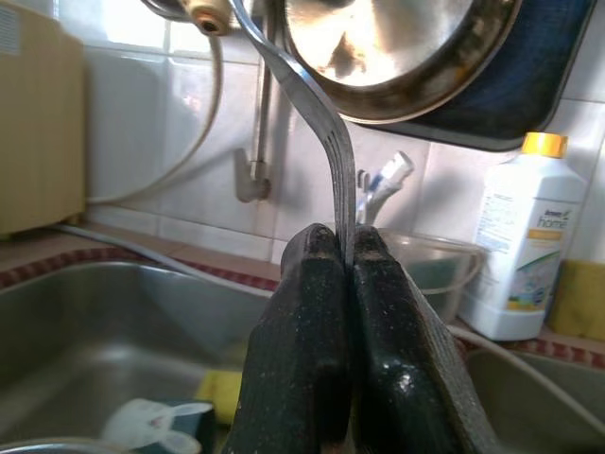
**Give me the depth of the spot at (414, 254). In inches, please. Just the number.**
16.1

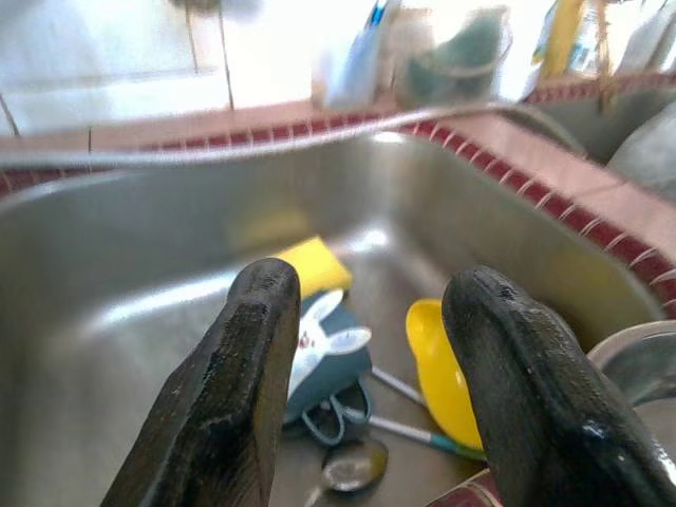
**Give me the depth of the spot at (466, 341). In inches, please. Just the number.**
3.6

